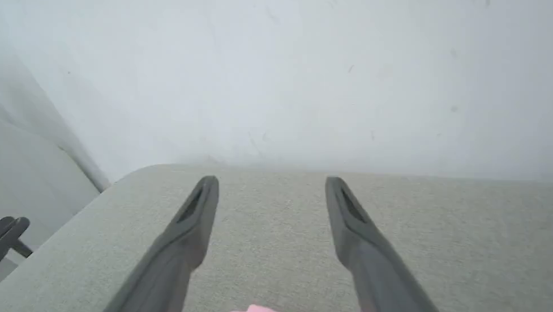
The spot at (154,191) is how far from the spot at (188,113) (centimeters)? ~28.2 cm
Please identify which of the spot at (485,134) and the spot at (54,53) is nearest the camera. The closer one is the spot at (485,134).
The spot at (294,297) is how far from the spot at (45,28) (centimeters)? 92.0 cm or so.
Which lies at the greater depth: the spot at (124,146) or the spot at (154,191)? The spot at (124,146).
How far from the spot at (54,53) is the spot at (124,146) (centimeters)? It comes to 33.7 cm.
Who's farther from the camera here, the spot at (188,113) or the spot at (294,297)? That would be the spot at (188,113).
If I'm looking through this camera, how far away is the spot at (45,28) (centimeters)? 71.8 cm, roughly.
